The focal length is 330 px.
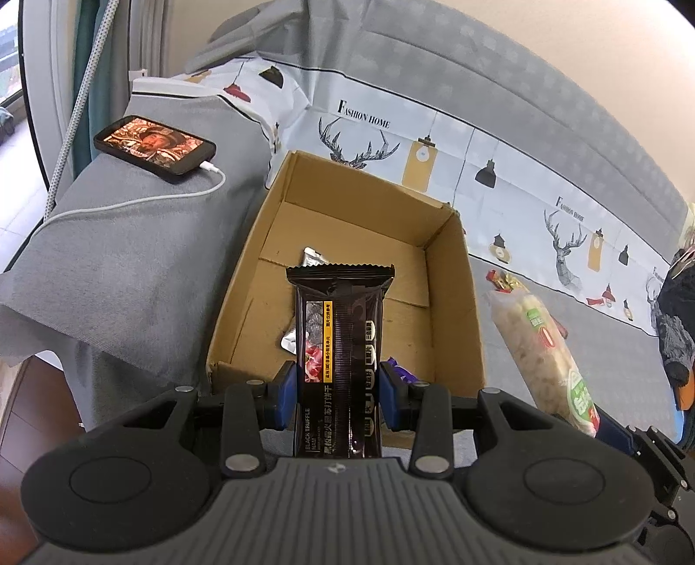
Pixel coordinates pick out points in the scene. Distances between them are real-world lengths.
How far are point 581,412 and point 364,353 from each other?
13.6 centimetres

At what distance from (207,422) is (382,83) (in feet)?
2.297

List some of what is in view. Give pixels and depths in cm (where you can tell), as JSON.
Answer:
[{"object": "silver wrapper", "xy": [309, 260]}, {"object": "open cardboard box", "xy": [452, 304], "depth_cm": 43.1}, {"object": "white cable", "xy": [154, 198]}, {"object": "dark brown snack bar", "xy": [341, 343], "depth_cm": 15.1}, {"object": "purple wrapper", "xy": [402, 373]}]

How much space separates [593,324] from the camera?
659 millimetres

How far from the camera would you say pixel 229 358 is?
338 millimetres

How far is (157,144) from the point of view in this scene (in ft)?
0.995

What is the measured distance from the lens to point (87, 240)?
0.735 feet

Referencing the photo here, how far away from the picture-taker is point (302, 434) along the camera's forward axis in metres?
0.143

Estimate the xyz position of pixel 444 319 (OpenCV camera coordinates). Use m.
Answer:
(0.148, 0.041, 0.442)

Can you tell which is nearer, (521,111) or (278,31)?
(278,31)

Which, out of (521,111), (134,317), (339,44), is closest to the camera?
(134,317)

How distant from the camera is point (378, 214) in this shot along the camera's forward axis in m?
0.518

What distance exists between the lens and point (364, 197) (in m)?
0.496

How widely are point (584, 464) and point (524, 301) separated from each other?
0.144 meters

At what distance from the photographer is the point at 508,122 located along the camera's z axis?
60.9cm

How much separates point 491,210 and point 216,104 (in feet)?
2.037

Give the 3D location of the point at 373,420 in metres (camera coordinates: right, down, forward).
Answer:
(0.016, 0.061, 0.144)

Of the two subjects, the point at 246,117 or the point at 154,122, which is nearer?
the point at 154,122
